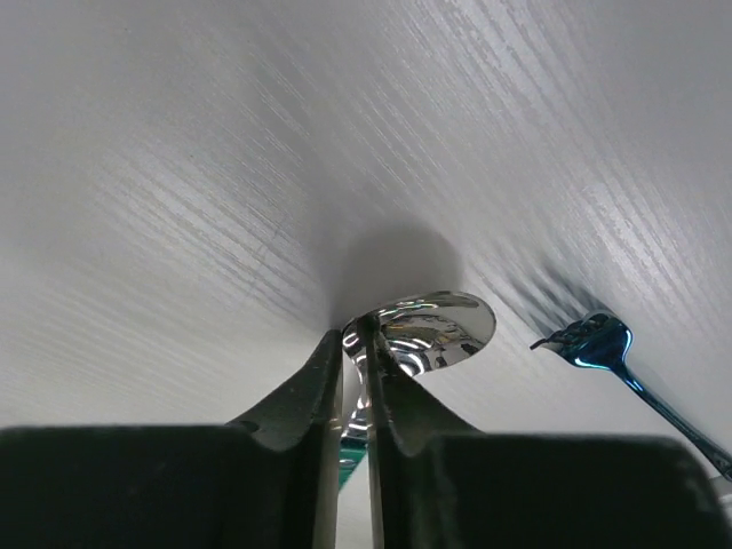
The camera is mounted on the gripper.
Of the surface at (122, 319) and the surface at (351, 144), the one farther from the camera is the surface at (122, 319).
Of the surface at (114, 279) and the surface at (503, 88), the one farther from the camera is the surface at (114, 279).
Of the surface at (88, 215) and the surface at (357, 319), the one farther from the camera is the surface at (357, 319).
The z-distance from the camera to the surface at (243, 256) is 12.7 cm.
A string stretched from the surface at (122, 319) to the surface at (357, 319) would measure 7.4 cm.
Going straight from the surface at (351, 144) to the surface at (503, 88) covers 3.7 cm.
